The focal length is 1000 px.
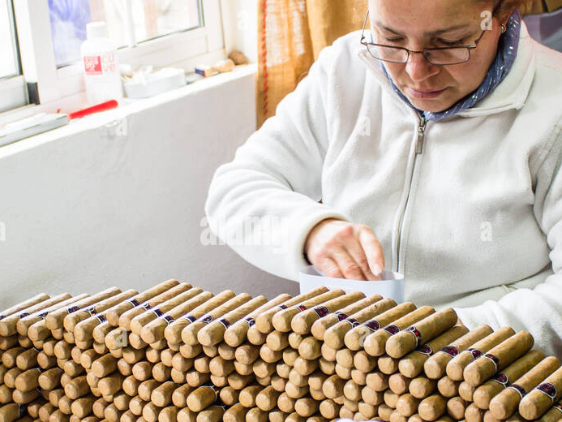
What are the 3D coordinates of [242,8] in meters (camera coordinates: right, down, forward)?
(-0.11, -0.56, 2.80)

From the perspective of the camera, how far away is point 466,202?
1.66 m

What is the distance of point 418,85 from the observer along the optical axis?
1.58m

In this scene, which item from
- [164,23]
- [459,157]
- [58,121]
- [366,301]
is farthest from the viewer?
[164,23]

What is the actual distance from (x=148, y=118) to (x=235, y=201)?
62 cm

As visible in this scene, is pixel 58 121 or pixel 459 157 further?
pixel 58 121

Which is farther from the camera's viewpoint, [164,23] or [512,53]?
[164,23]

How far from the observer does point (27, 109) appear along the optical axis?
7.38 ft

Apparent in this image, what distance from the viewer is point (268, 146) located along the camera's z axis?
1.90 metres

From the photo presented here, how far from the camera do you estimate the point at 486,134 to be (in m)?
1.65

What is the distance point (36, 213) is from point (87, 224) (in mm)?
155

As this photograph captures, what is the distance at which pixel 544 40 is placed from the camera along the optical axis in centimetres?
271

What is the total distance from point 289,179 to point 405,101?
0.98 feet

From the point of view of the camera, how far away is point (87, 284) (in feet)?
7.23

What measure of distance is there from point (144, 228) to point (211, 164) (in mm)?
287

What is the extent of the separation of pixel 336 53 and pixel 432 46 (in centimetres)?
35

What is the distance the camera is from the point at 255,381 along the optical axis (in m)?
1.36

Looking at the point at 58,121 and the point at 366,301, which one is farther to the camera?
the point at 58,121

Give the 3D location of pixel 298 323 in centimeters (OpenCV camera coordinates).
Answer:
(2, 14, 127)

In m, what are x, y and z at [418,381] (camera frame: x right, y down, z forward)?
(0.17, 0.21, 1.20)

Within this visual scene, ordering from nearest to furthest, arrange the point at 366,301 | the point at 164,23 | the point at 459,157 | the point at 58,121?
the point at 366,301
the point at 459,157
the point at 58,121
the point at 164,23

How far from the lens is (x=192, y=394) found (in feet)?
4.42

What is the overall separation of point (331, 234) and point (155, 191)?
908 millimetres
